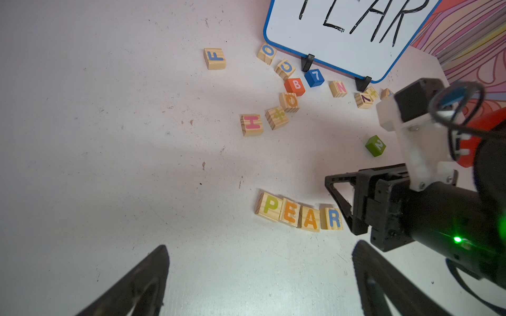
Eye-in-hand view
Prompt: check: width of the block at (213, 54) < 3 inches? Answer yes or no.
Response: yes

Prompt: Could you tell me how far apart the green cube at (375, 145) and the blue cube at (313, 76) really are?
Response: about 7.0 inches

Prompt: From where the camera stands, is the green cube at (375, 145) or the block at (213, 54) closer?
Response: the block

